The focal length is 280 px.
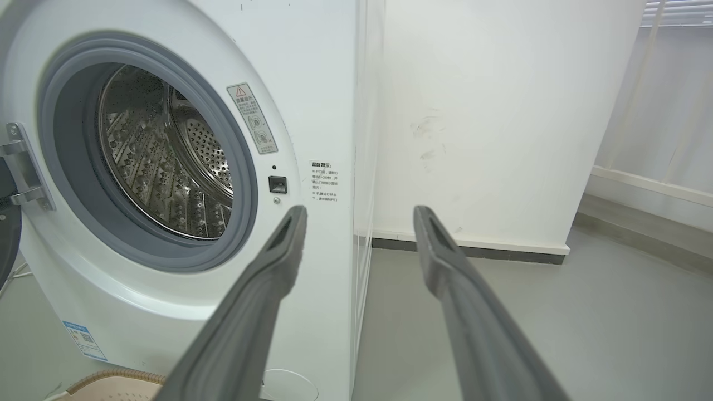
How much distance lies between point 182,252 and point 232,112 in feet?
0.92

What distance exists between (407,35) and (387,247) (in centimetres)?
71.4

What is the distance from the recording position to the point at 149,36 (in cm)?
29.9

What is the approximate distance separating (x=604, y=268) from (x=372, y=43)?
1125 millimetres

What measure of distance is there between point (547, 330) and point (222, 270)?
0.81 meters

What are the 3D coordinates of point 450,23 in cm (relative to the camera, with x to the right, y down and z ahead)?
(26.2, -47.4, 74.2)

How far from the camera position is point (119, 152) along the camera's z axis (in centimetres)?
51.3

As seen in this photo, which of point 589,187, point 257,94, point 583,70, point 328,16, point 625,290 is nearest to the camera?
point 328,16

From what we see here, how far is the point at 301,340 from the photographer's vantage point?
1.440 feet

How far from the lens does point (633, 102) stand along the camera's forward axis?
3.795ft

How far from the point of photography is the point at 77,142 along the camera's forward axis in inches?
16.52

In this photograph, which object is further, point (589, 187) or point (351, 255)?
point (589, 187)

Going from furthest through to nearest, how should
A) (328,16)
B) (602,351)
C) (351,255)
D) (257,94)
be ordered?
1. (602,351)
2. (351,255)
3. (257,94)
4. (328,16)

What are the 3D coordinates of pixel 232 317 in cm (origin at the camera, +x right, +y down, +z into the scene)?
(-3.0, 2.9, 6.6)

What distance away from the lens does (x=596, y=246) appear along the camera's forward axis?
1.07 metres

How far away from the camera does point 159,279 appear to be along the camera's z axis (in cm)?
46.2

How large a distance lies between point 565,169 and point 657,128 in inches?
28.81

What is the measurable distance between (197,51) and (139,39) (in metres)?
0.07

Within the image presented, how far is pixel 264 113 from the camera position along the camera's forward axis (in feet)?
1.04

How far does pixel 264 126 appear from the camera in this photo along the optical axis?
323 mm

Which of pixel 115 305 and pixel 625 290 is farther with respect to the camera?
pixel 625 290

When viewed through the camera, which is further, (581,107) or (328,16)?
(581,107)

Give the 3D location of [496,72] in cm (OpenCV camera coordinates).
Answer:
(40.3, -35.4, 77.5)
